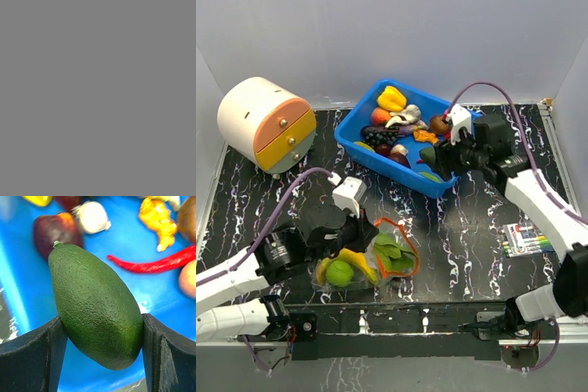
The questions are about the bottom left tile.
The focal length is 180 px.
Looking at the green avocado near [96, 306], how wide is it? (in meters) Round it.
About 0.05 m across.
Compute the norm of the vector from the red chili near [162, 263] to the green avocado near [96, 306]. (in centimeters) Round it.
Straight line: 21 cm.
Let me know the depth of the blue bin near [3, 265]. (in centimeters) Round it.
About 17 cm.
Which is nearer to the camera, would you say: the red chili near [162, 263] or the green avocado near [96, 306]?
The green avocado, it seems.
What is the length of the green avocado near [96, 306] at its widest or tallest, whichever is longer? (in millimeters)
I'd put the green avocado near [96, 306] at 100 mm.
